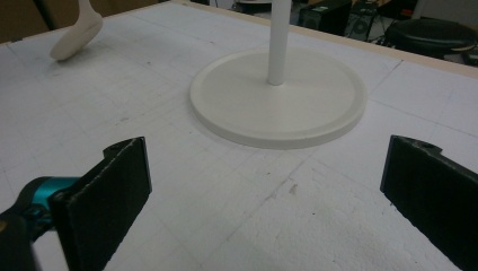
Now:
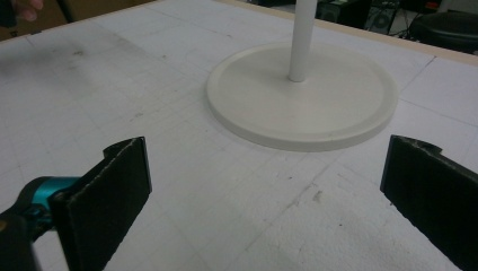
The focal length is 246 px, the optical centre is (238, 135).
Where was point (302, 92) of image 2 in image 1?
[280, 94]
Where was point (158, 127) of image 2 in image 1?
[143, 130]
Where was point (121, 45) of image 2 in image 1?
[105, 52]
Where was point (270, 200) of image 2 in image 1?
[249, 194]
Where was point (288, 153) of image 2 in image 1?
[266, 150]
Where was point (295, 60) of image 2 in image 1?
[273, 64]
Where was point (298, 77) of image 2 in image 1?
[276, 80]
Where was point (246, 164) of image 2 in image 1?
[227, 162]
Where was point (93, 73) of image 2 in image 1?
[77, 80]
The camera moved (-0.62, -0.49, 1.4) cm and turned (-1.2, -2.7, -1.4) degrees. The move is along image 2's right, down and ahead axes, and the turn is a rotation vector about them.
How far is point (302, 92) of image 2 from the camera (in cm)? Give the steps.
Match in image 1: (280, 94)
Lens distortion: small
With the camera's turn undone = (280, 94) rotated by (1.2, 2.7, 1.4) degrees = (293, 89)
Parallax in x = 293 − 302 = -9 px, too small to triangulate
Estimated depth ≈ 26.1 cm
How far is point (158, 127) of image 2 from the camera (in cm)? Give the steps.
Match in image 1: (143, 130)
Lens distortion: small
With the camera's turn undone = (143, 130) rotated by (1.2, 2.7, 1.4) degrees = (156, 123)
Parallax in y = 123 − 127 = -4 px, too small to triangulate
Estimated depth ≈ 25.0 cm
